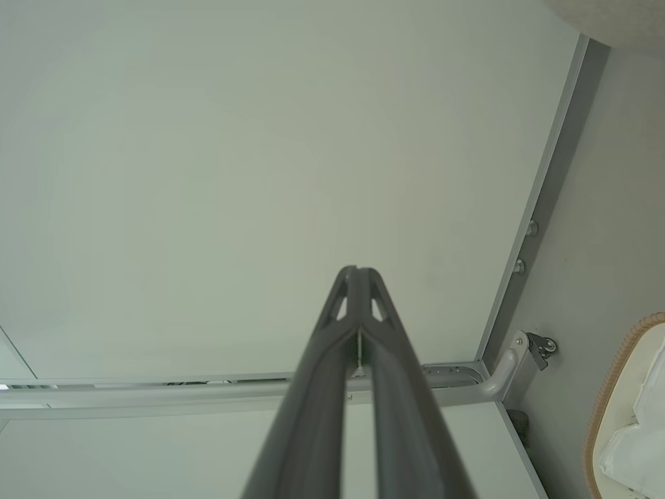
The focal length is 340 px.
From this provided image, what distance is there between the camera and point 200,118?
53.7 cm

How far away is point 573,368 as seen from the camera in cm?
63.4

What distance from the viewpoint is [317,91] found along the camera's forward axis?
1.771ft

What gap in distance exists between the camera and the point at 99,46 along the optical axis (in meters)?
0.475

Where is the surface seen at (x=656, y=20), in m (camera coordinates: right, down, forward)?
(0.188, -0.133, 0.178)

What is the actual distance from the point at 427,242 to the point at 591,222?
29.6 centimetres

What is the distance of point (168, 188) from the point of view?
23.26 inches

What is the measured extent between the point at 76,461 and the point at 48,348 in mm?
255

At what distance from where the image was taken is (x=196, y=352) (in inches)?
31.43

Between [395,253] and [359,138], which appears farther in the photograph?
[395,253]

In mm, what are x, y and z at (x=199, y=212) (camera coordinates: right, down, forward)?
(-238, -66, 619)

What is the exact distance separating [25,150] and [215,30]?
357 millimetres

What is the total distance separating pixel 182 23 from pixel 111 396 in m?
0.764

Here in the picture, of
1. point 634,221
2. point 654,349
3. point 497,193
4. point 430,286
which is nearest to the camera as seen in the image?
point 654,349

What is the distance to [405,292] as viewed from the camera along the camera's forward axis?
76.5 cm

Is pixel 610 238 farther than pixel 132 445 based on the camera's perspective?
No

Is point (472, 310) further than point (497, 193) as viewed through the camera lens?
Yes

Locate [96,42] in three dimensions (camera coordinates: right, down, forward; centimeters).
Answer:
(-33.0, -28.9, 47.2)

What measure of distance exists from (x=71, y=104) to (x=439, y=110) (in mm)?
572

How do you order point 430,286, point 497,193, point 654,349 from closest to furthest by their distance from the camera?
point 654,349 → point 497,193 → point 430,286

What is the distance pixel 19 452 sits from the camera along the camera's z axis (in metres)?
0.665

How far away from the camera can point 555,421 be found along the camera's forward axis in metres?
0.686

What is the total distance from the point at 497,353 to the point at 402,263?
16.78 inches
